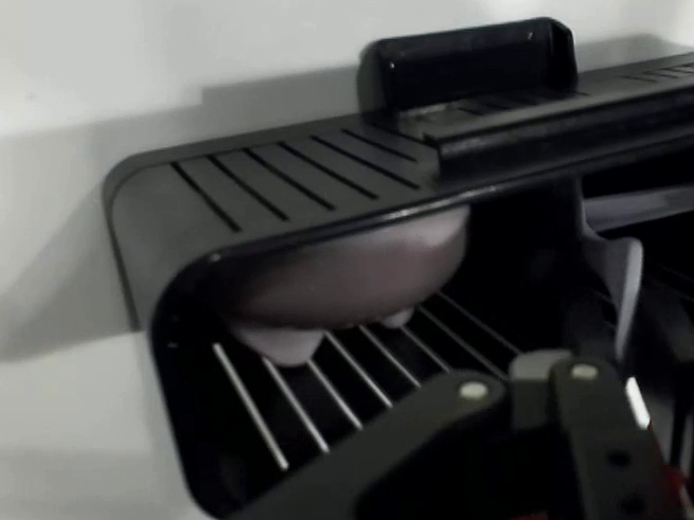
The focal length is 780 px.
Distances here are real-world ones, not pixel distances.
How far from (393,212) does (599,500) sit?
86mm

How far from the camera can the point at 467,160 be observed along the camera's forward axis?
6.99 inches

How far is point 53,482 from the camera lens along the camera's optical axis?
0.893ft

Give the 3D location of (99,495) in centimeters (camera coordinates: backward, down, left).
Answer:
(-28.0, 7.9, 8.2)

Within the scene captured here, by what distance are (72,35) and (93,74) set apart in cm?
1.2

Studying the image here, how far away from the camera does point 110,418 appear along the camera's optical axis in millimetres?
273

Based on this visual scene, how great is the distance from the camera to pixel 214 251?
15.1cm

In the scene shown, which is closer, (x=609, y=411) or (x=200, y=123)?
(x=609, y=411)

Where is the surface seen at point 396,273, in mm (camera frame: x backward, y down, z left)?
(-188, 3, -12)

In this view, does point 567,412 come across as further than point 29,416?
No

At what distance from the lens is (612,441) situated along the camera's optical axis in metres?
0.10

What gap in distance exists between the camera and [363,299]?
0.623 feet

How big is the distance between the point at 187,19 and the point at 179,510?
0.17m

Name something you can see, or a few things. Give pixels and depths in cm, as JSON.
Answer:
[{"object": "pale grey fork", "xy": [625, 294], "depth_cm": 16.7}, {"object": "rounded pale utensil", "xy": [360, 268], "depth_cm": 18.4}]

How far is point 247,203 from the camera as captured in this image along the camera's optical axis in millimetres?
177

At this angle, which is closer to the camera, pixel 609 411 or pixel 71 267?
pixel 609 411

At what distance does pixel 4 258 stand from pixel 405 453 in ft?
0.59

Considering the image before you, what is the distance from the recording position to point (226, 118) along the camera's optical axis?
0.26m
